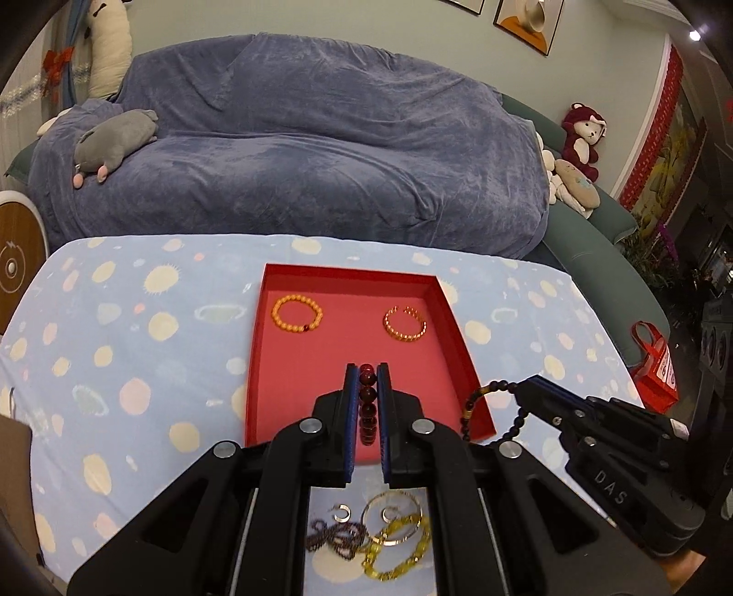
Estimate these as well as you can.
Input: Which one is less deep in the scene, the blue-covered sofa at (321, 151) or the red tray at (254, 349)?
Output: The red tray.
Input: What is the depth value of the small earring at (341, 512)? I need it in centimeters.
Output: 20.8 centimeters.
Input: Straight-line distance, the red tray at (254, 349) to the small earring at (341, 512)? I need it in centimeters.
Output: 18.5 centimeters.
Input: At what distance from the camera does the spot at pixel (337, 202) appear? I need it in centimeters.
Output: 84.4 centimeters.
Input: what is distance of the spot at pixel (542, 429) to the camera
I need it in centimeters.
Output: 30.6 centimeters.
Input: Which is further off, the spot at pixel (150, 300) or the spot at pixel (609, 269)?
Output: The spot at pixel (609, 269).
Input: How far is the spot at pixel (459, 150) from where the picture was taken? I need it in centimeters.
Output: 110.9 centimeters.
